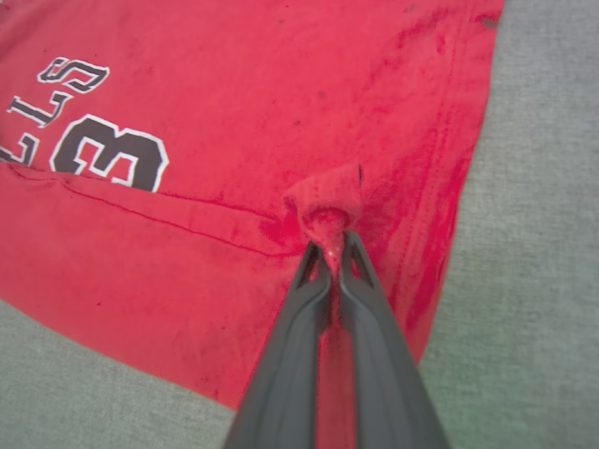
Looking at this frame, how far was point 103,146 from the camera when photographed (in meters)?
0.19

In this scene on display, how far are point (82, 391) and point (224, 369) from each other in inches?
3.09

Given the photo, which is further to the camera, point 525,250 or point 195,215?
point 195,215

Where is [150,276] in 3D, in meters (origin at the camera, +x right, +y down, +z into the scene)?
(-0.068, 0.024, 0.152)

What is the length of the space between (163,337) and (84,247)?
6.6cm

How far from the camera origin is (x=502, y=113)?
0.412 feet

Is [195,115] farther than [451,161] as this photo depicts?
Yes

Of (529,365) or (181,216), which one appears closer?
(529,365)

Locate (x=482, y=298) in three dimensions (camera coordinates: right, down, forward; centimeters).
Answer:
(6.8, 2.8, 11.0)

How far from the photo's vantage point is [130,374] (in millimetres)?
148

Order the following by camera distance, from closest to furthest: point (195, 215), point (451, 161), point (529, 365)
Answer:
1. point (529, 365)
2. point (451, 161)
3. point (195, 215)

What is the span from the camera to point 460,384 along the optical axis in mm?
106

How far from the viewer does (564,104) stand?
120 mm

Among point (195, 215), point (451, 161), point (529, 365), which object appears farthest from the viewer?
point (195, 215)

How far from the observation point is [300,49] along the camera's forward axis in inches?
6.63

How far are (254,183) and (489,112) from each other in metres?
0.11

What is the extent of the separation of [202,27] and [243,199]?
0.422 ft

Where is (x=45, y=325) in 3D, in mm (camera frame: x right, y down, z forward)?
(-128, 51, 167)

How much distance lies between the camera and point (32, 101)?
0.734 ft

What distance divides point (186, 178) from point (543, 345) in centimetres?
16.6

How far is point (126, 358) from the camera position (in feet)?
0.48

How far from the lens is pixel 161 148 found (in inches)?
6.79

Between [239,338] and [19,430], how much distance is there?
133 millimetres
